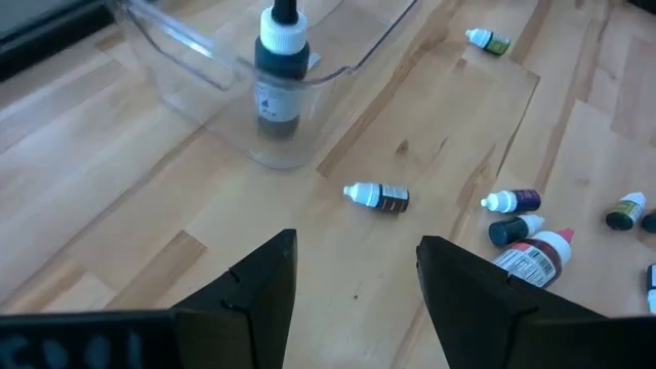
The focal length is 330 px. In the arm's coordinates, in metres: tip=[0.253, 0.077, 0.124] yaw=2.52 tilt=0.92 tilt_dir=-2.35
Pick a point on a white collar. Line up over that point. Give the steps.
White collar: at (283, 35)
Spot straight below the gripper: (308, 318)
Gap right in the image ~ -0.034 m
Gap up in the image ~ 0.132 m
Image right, in the arm's axes = (cos(yaw), sin(yaw)) = (cos(2.52), sin(2.52)) = (-0.813, 0.582)
Image up, in the arm's axes = (-sin(yaw), cos(yaw)) = (-0.582, -0.813)
Move = gap right * image right + gap up * image up = -0.034 * (-0.813, 0.582) + 0.132 * (-0.582, -0.813) = (-0.049, -0.127) m
Target = tip + move = (0.253, 0.077) + (-0.049, -0.127) = (0.204, -0.050) m
Distance to move = sqrt((-0.049)**2 + (-0.127)**2) = 0.136 m
Lined up already (within 0.02 m)? 0.136 >= 0.02, so no
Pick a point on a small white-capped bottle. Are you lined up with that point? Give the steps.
Small white-capped bottle: at (378, 197)
Spot straight below the gripper: (308, 318)
Gap right in the image ~ 0.047 m
Gap up in the image ~ 0.083 m
Image right, in the arm's axes = (cos(yaw), sin(yaw)) = (cos(2.52), sin(2.52)) = (-0.813, 0.582)
Image up, in the arm's axes = (-sin(yaw), cos(yaw)) = (-0.582, -0.813)
Move = gap right * image right + gap up * image up = 0.047 * (-0.813, 0.582) + 0.083 * (-0.582, -0.813) = (-0.087, -0.040) m
Target = tip + move = (0.253, 0.077) + (-0.087, -0.040) = (0.166, 0.037) m
Distance to move = sqrt((-0.087)**2 + (-0.040)**2) = 0.096 m
Lined up (within 0.02 m)? 0.096 >= 0.02, so no
